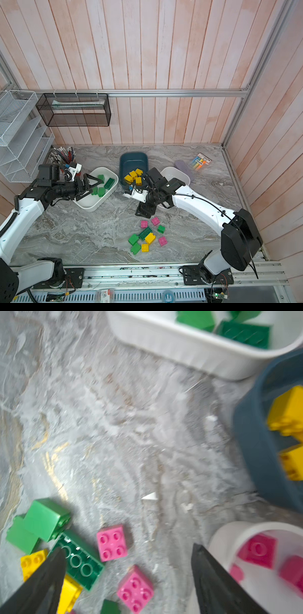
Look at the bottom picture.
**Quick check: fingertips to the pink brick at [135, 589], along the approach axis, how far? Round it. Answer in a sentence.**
Ignoring sideways offset, the pink brick at [135, 589] is ahead of the fingertips along the tool axis by 5 centimetres.

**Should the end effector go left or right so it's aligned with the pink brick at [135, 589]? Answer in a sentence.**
To center on the pink brick at [135, 589], the arm must translate right.

